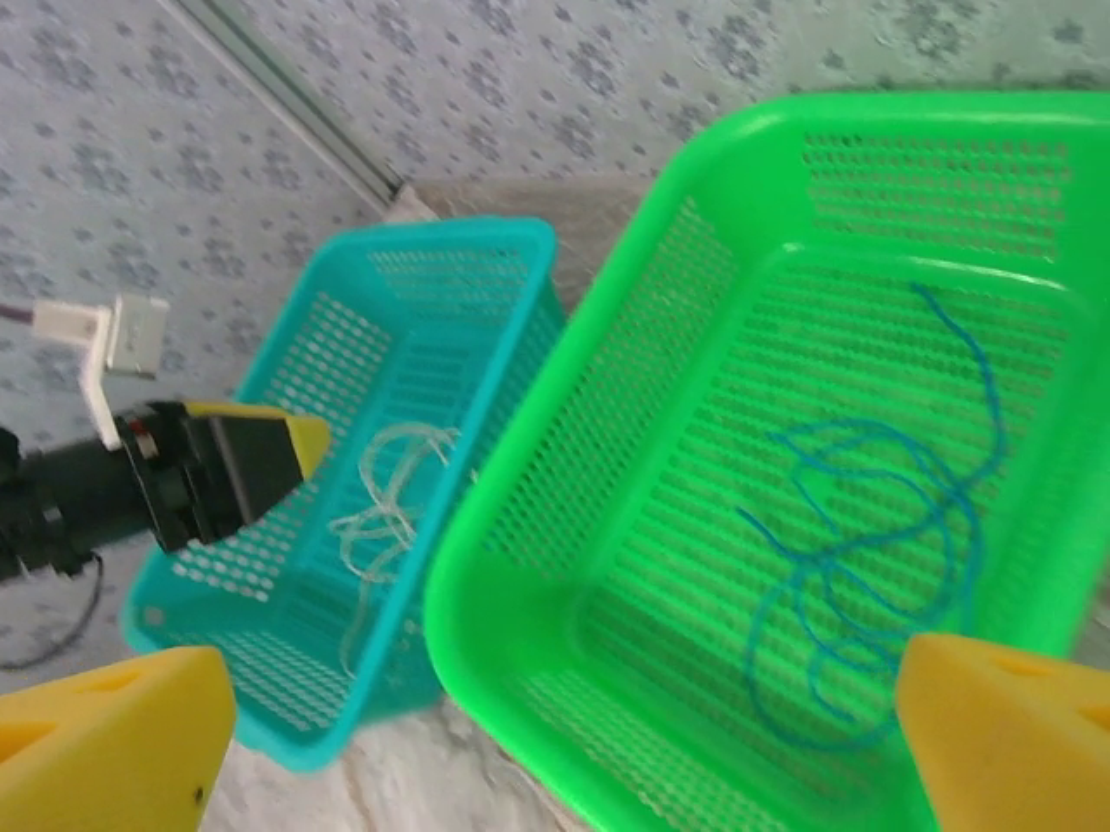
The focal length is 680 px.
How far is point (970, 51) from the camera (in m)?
0.36
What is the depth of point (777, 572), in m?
0.36
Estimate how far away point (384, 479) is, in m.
0.56
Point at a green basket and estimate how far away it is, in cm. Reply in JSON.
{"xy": [633, 624], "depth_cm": 39.4}
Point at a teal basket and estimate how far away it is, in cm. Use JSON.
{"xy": [429, 321], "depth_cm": 60.1}
